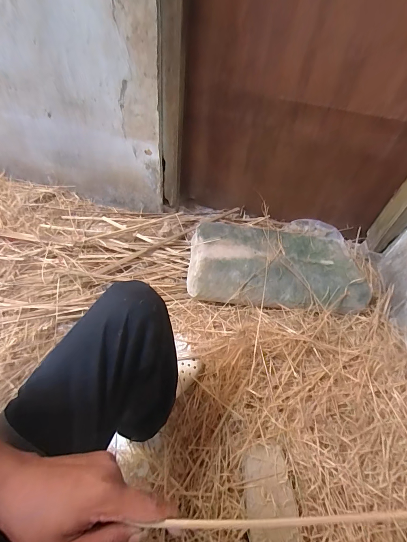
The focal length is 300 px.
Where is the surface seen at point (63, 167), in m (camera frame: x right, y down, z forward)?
(-0.571, -0.422, 1.233)

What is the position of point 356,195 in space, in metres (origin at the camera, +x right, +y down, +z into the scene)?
(0.585, -0.288, 1.160)

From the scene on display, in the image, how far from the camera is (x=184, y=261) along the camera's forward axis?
1.144 m

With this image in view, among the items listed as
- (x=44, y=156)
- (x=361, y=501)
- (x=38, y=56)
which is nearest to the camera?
(x=361, y=501)

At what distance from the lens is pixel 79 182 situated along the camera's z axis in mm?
1262

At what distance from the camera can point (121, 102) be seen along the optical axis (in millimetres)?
976

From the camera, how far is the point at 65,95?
39.96 inches

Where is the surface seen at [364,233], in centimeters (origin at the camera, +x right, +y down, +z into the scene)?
(65.9, -15.5, 123.8)

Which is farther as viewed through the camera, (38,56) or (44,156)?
(44,156)

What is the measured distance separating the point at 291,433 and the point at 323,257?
2.027 ft

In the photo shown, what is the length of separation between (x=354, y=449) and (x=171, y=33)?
117.0cm

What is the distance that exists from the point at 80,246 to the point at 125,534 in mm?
985

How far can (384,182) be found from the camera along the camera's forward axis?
1.092 metres

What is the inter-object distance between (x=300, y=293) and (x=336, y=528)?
1.892 ft

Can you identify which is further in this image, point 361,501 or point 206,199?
point 206,199

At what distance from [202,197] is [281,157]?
0.378 metres

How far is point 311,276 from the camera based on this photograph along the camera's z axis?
1.005m

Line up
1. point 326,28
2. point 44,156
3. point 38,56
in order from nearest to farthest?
point 326,28
point 38,56
point 44,156

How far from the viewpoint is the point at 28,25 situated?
34.87 inches

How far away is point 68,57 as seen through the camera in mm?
920

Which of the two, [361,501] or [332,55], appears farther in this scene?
[332,55]

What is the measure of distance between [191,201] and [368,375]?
0.944 metres

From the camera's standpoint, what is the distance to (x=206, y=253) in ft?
3.394
